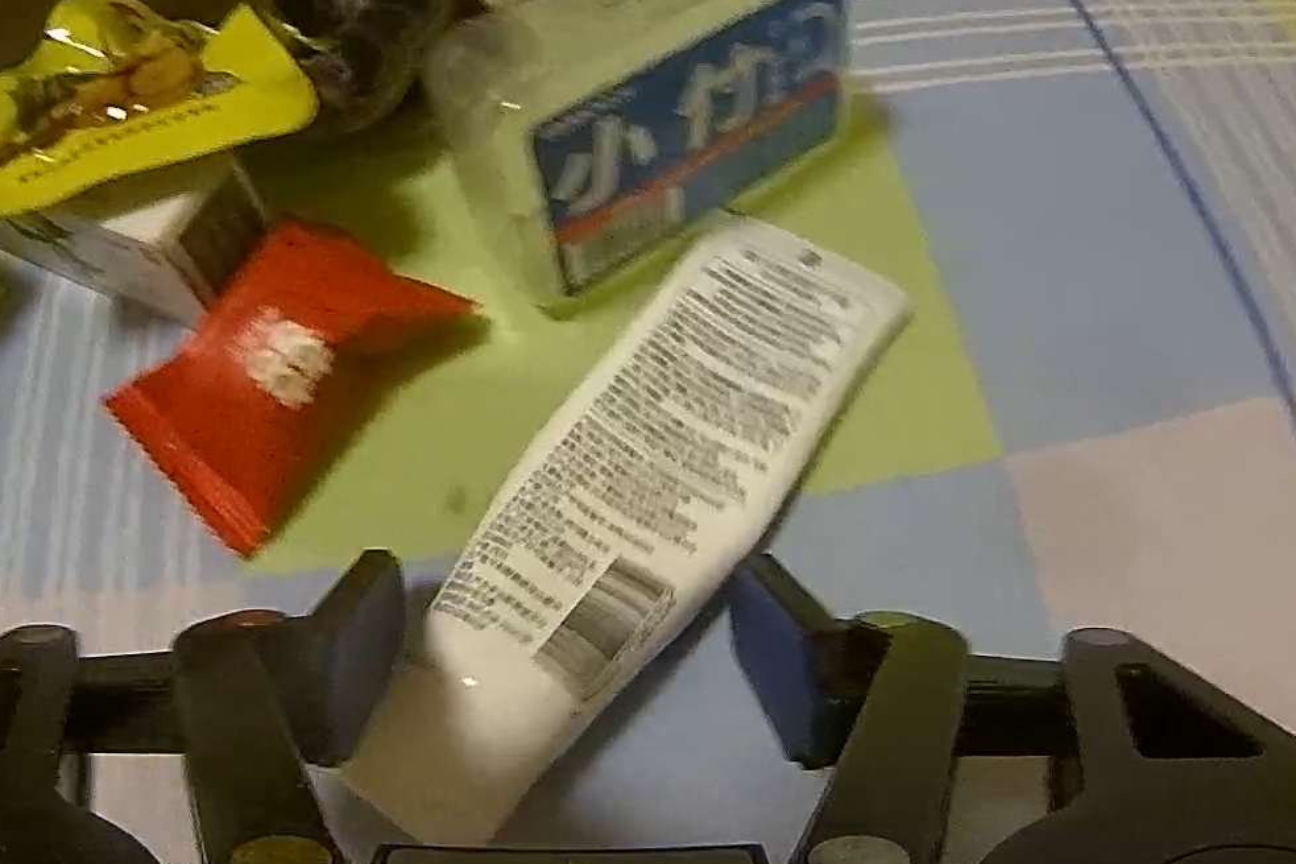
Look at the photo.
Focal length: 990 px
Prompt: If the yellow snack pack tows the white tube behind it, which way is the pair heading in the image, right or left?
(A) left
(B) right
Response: (A) left

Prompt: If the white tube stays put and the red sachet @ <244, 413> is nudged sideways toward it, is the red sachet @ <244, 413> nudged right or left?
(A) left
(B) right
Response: (B) right

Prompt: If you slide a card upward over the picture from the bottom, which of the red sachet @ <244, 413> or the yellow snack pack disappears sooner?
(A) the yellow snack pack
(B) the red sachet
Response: (B) the red sachet

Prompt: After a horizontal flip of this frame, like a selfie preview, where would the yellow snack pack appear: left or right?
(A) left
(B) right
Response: (B) right

